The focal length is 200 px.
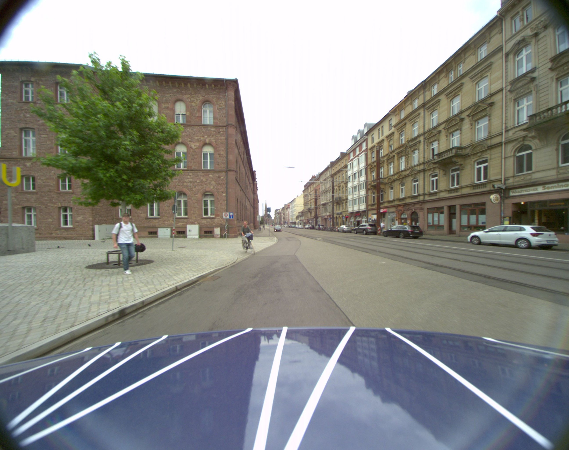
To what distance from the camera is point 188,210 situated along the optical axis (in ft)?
79.5

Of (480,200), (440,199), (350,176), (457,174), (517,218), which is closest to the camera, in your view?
(517,218)

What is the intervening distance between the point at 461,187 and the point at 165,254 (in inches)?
1048

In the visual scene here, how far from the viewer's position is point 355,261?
8.25m

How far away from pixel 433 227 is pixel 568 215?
11.0 meters

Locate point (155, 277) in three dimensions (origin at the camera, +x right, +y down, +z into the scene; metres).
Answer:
(-4.02, 1.55, 6.17)

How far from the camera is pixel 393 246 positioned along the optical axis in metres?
13.0

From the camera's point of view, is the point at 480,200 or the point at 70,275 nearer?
the point at 70,275

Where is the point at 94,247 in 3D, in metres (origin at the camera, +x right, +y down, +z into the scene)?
(-13.79, 1.47, 14.39)

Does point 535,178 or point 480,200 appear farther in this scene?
point 480,200

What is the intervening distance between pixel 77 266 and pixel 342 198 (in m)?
49.7

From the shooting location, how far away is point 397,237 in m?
22.4

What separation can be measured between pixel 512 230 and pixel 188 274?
1854 cm

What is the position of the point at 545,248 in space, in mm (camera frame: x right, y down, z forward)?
(15566, 1294, 11973)

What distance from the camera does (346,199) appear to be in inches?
1904

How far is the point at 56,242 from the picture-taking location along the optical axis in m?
16.5

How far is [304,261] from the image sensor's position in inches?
336

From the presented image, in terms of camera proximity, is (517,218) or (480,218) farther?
(480,218)

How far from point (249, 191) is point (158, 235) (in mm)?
27777

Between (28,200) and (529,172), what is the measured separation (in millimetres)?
40668

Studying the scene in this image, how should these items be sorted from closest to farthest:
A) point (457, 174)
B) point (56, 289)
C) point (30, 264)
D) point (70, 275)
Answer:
point (56, 289)
point (70, 275)
point (30, 264)
point (457, 174)

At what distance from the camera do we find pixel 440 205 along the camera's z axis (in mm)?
22701

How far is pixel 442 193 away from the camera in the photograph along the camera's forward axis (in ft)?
73.6
